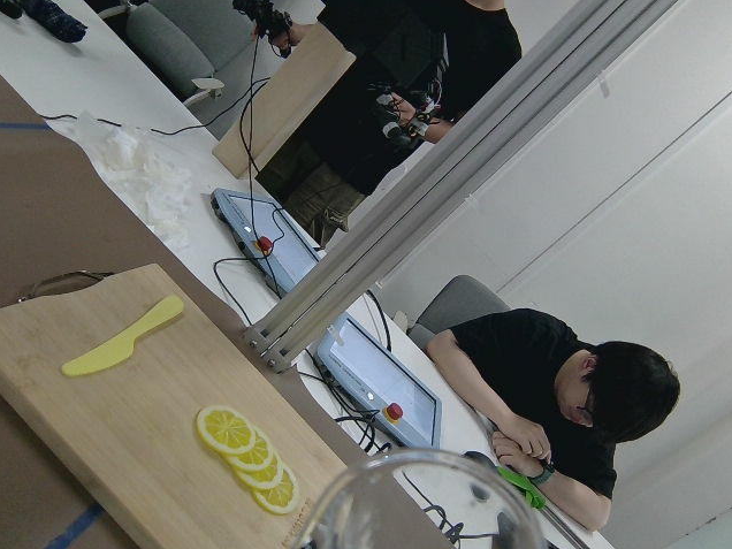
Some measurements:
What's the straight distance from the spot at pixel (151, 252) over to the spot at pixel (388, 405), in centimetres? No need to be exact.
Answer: Just about 51 cm.
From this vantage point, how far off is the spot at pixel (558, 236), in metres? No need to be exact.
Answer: Roughly 2.40 m.
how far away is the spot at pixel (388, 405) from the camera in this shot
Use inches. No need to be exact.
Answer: 38 in from the camera.
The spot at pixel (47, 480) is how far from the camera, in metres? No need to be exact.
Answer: Approximately 0.38 m.
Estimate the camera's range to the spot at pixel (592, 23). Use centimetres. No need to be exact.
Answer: I'd estimate 49 cm.
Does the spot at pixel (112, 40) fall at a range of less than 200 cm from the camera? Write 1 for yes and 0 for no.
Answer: 1
